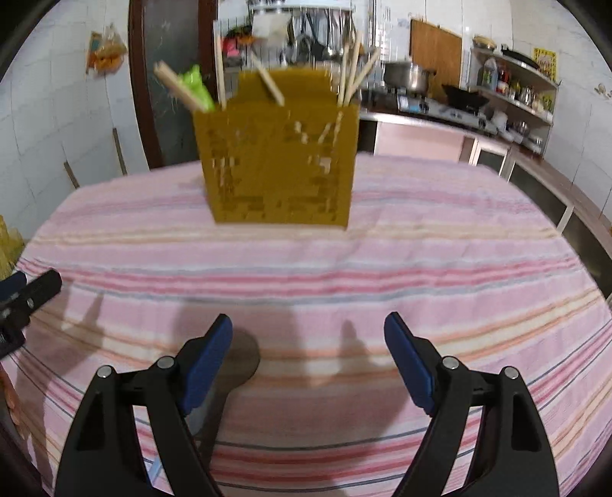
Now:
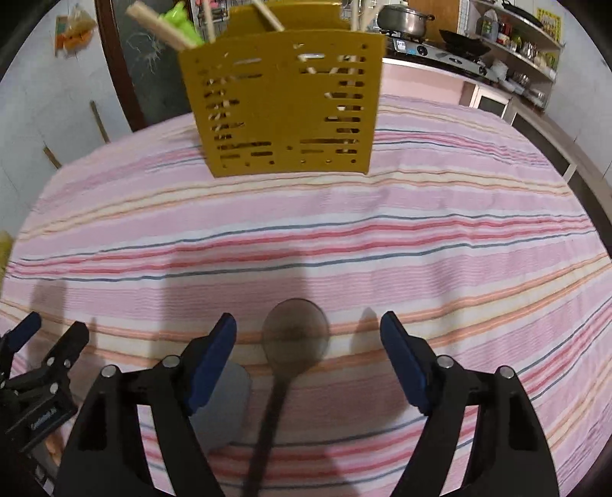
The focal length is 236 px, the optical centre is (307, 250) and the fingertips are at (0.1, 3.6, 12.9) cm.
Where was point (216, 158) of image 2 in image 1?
[218, 208]
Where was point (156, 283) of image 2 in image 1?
[156, 302]
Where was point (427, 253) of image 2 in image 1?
[387, 299]
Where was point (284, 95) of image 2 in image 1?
[276, 158]
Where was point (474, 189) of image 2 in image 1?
[447, 241]
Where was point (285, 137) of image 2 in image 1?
[275, 194]
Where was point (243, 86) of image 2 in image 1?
[244, 148]
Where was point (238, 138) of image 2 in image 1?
[237, 192]
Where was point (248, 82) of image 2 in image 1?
[248, 145]
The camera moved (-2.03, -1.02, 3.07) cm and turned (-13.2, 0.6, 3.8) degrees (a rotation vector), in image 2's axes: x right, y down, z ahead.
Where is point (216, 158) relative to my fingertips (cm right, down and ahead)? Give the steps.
In image 1: (218, 208)
Lens distortion: too large to triangulate
Depth ≈ 19.4 cm
Right of the camera ≈ -8.4 cm
Down from the camera ≈ -8.5 cm
From the fingertips = (right, down, depth) - fingertips = (-8.4, -8.5, 19.4) - (0.1, 3.6, 12.9) = (-8.5, -12.1, 6.5) cm
Would the fingertips close on that exact spot? no
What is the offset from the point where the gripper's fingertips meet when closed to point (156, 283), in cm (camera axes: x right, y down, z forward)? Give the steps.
In image 1: (156, 302)
Lens distortion: too large to triangulate
Depth ≈ 14.6 cm
Right of the camera ≈ -11.0 cm
Down from the camera ≈ 2.4 cm
From the fingertips = (right, down, depth) - fingertips = (-11.0, 2.4, 14.6) - (0.1, 3.6, 12.9) = (-11.1, -1.2, 1.7) cm
Would the fingertips close on that exact spot? no
